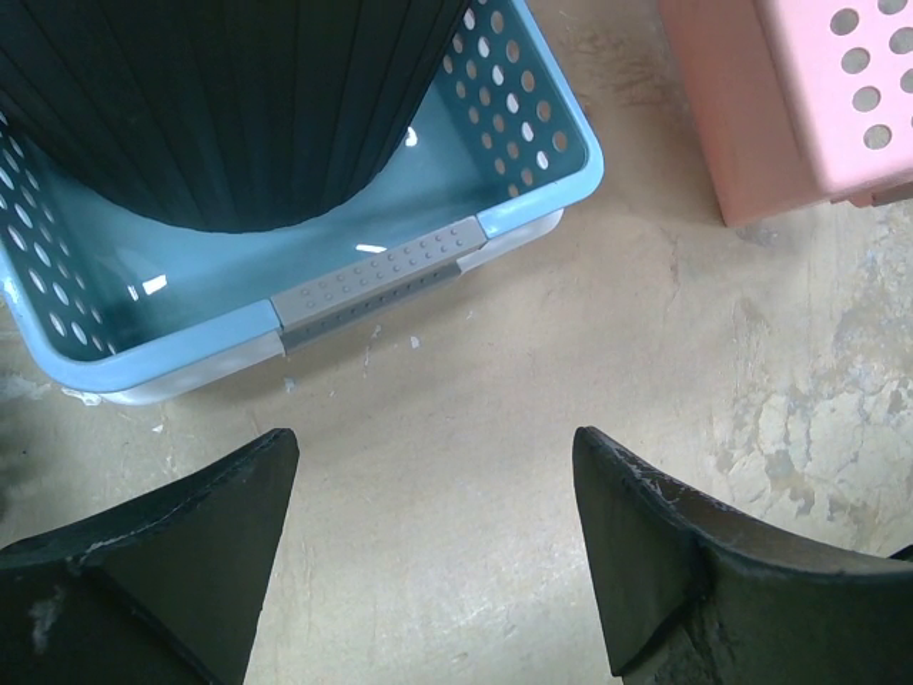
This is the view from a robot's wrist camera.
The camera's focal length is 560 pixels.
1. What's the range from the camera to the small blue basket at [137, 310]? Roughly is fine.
24 cm.
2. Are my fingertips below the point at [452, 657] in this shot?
No.
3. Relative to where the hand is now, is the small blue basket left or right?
Left.
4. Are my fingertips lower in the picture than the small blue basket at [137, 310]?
Yes.
